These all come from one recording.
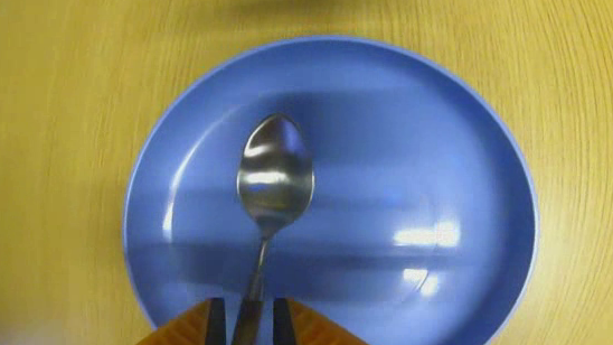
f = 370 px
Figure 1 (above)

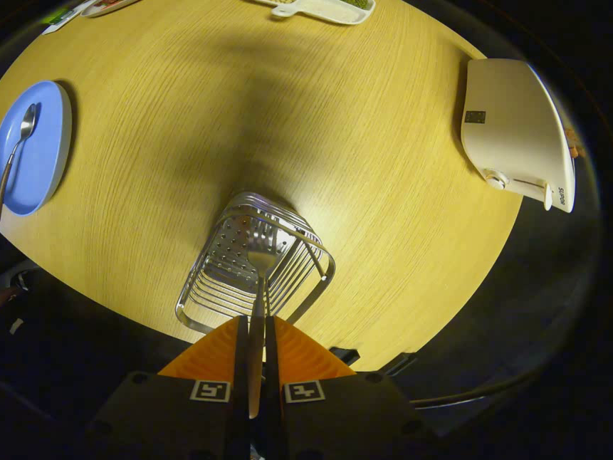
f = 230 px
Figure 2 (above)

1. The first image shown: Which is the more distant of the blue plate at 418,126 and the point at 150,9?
In terms of distance to the camera, between the blue plate at 418,126 and the point at 150,9 the larger belongs to the point at 150,9.
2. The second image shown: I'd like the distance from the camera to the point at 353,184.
The point at 353,184 is at a depth of 223 millimetres.
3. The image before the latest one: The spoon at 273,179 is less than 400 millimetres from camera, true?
Yes
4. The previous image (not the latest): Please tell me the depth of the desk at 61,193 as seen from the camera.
The desk at 61,193 is at a depth of 232 millimetres.
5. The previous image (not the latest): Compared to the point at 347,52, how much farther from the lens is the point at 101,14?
Seen from the camera, the point at 101,14 lies further off than the point at 347,52 by about 67 millimetres.
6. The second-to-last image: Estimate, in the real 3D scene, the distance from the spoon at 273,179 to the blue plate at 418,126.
Between the spoon at 273,179 and the blue plate at 418,126, the distance is 79 millimetres.
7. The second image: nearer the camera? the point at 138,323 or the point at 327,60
Of the point at 138,323 and the point at 327,60, the shallower in depth is the point at 327,60.
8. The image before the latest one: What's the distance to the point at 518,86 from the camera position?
The range from the camera to the point at 518,86 is 179 millimetres.
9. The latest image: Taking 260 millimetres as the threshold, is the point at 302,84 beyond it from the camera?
No
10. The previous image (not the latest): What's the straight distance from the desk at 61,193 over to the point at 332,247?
The actual distance between the desk at 61,193 and the point at 332,247 is close to 203 millimetres.
